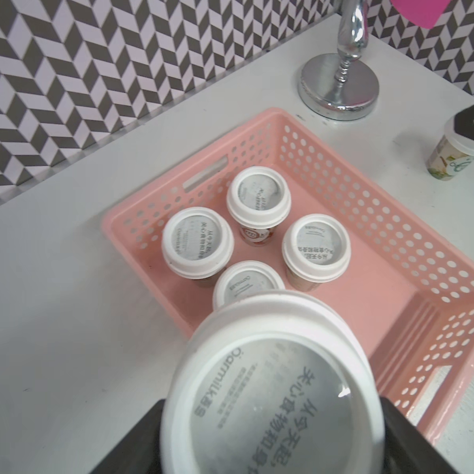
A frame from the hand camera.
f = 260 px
The silver stand @ (338, 86) remains still. In the picture, must the yogurt cup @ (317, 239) travel down or up to get to it?
up

Relative to where the yogurt cup is, is the silver stand @ (338, 86) farther from the lens or closer to it?
farther

Can you confirm whether the yogurt cup is narrower than 0.13 m? Reply YES or NO.
YES

